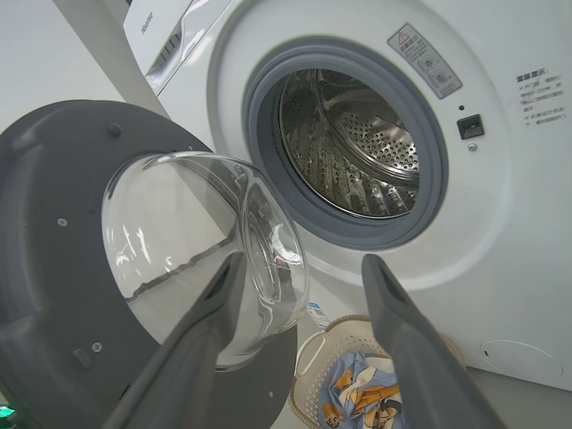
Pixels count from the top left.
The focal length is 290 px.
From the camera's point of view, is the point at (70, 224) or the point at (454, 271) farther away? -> The point at (454, 271).
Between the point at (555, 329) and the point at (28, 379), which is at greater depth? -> The point at (555, 329).
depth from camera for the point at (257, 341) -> 31.7 centimetres.
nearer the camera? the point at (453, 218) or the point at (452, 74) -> The point at (452, 74).
